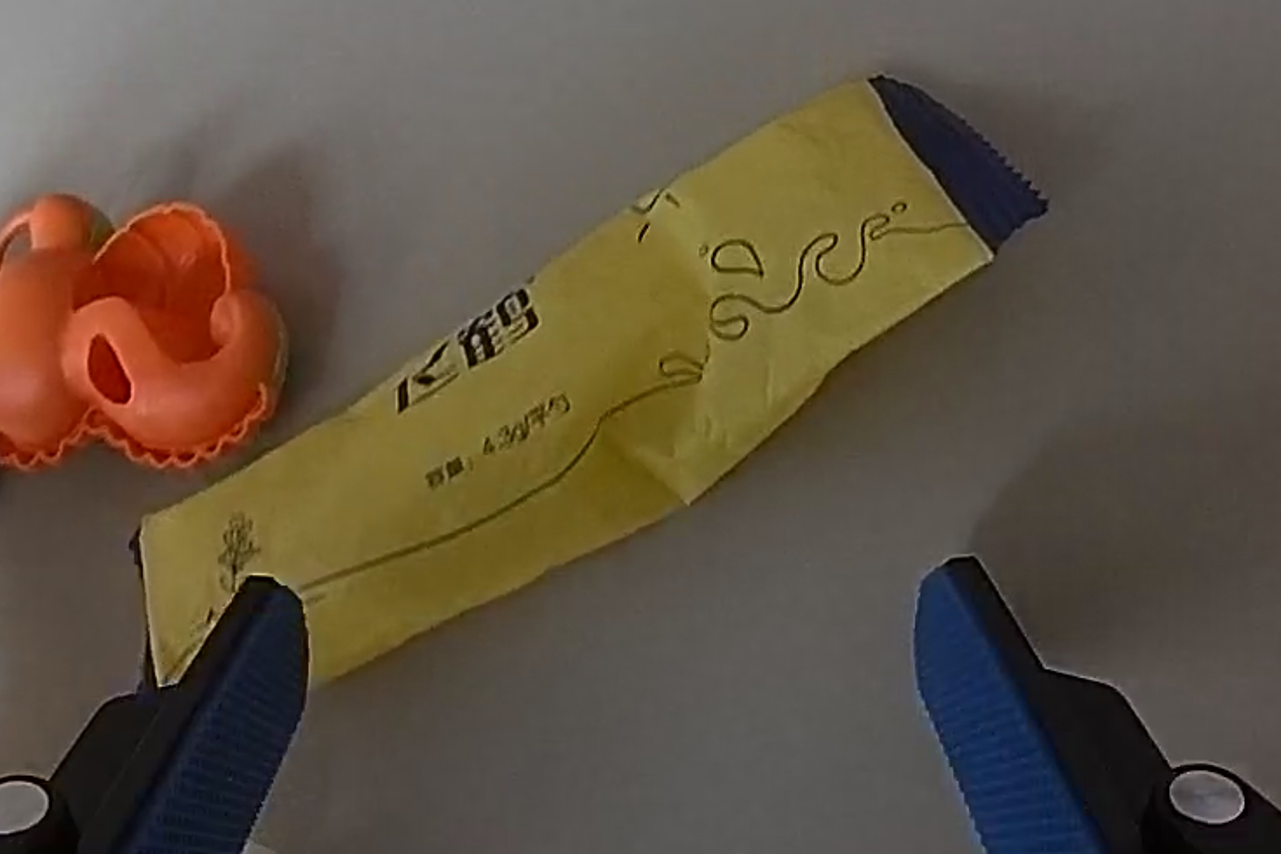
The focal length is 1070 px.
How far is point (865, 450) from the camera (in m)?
0.135
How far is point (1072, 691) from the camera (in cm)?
8.9
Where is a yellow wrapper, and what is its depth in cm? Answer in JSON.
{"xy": [642, 365], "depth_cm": 13.6}
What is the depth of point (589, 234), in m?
0.167
